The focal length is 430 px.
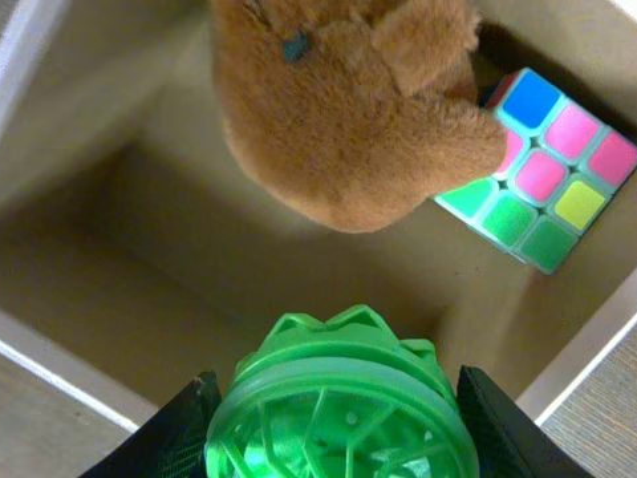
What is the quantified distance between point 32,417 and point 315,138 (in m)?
0.246

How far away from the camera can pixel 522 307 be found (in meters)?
0.175

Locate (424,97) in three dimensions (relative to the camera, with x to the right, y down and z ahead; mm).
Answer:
(33, -44, 133)

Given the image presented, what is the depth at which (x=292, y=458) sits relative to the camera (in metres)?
0.076

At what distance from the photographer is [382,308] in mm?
230

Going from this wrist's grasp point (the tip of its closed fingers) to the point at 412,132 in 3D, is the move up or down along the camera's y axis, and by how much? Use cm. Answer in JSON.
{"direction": "up", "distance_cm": 6.8}

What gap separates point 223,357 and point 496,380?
117mm

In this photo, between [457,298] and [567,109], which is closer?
[567,109]

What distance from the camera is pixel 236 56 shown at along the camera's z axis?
13.9 cm

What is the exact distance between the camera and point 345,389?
2.85 inches

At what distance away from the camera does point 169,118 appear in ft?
0.706

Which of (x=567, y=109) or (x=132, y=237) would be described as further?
(x=132, y=237)

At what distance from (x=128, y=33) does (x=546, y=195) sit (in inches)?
6.43

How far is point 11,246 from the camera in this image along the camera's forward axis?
0.549ft

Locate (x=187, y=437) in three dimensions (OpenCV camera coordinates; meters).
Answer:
(-0.023, 0.035, 0.075)

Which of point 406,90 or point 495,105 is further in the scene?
point 495,105

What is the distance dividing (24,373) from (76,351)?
0.144 m

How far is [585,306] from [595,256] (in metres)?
0.020

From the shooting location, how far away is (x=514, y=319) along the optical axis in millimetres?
175

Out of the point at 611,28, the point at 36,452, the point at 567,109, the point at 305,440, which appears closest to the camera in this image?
the point at 305,440

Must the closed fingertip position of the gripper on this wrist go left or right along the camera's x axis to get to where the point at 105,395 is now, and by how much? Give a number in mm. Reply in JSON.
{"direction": "left", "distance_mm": 70}

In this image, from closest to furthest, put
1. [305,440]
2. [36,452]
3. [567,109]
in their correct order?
[305,440] → [567,109] → [36,452]

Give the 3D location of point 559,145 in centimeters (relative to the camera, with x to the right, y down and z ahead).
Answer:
(8.8, -3.4, 15.4)

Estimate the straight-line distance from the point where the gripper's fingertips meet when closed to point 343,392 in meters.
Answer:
0.023

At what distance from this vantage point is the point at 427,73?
5.14 inches

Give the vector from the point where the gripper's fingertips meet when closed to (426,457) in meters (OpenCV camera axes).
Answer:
(0.018, 0.004, -0.019)
